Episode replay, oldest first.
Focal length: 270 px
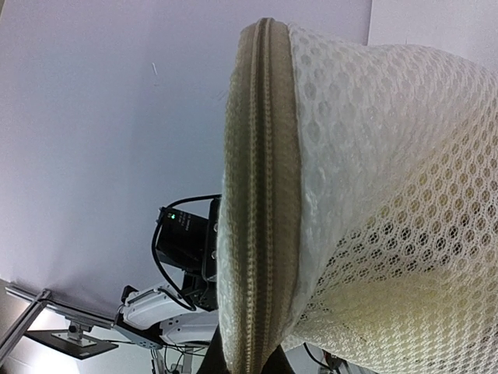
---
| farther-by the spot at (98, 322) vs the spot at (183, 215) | 13.4in |
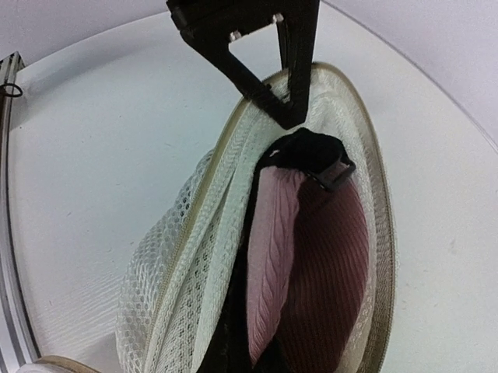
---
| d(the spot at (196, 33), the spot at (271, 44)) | 14.0in |
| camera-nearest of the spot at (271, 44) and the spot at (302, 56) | the spot at (302, 56) |
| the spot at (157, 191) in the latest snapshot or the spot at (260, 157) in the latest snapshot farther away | the spot at (157, 191) in the latest snapshot |
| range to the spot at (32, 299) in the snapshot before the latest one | 23.3in |
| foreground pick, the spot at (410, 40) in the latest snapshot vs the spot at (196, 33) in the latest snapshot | the spot at (196, 33) in the latest snapshot |
